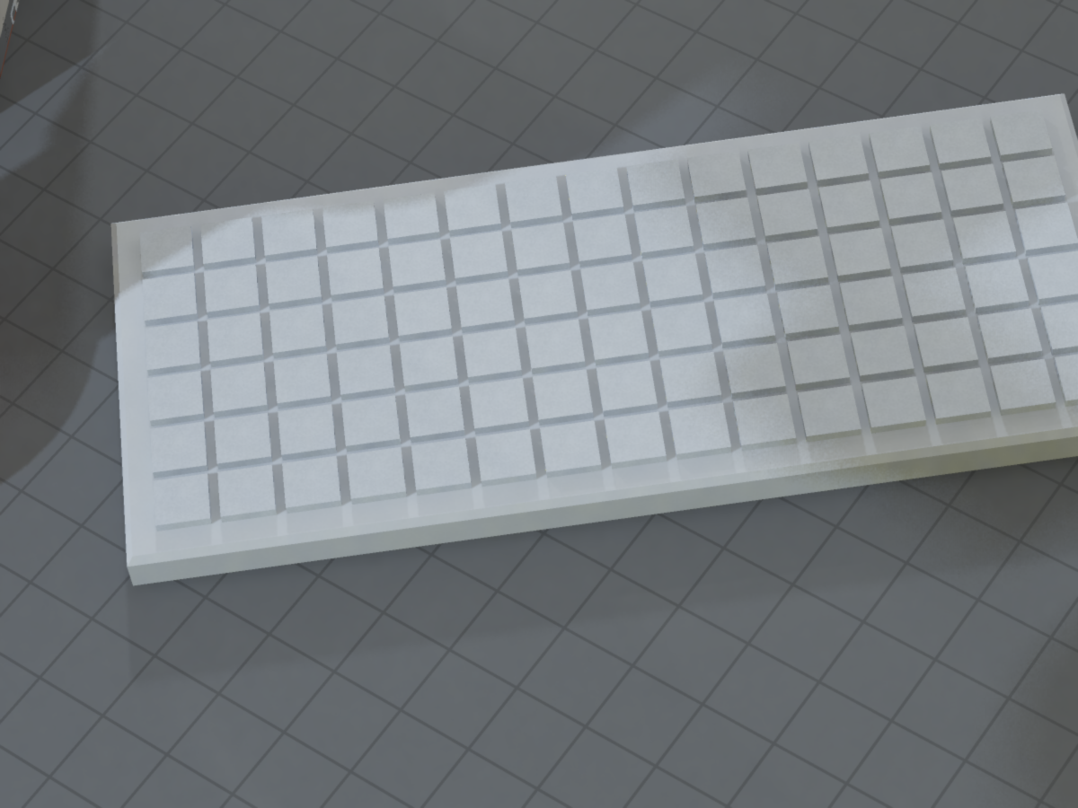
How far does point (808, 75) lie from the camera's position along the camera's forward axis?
104.0 cm

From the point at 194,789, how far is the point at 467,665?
0.277ft

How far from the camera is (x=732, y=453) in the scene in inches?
36.90

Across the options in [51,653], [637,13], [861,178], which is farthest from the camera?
[637,13]

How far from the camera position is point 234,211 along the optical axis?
1.01m

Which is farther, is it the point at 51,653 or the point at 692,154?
the point at 692,154

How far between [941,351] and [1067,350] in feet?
0.12

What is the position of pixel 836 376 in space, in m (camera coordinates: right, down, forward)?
(0.087, -0.008, 0.947)

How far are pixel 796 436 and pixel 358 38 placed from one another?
0.23 meters

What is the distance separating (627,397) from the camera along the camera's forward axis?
948 mm

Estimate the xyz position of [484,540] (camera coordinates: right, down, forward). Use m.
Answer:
(-0.016, 0.040, 0.942)

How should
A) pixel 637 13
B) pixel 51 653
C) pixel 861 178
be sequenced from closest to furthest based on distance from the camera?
1. pixel 51 653
2. pixel 861 178
3. pixel 637 13

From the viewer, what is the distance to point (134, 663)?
92.6 centimetres

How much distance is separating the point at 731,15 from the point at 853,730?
273 mm

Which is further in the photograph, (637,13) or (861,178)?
(637,13)

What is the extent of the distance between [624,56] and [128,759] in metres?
0.29

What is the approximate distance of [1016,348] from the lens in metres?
0.95

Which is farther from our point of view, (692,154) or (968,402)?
(692,154)

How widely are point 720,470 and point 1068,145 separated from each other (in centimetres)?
16.1

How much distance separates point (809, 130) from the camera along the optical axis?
100.8 cm

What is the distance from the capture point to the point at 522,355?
964mm

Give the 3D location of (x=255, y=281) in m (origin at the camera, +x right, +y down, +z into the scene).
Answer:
(-0.086, -0.037, 0.985)

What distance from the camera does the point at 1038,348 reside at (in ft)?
3.11
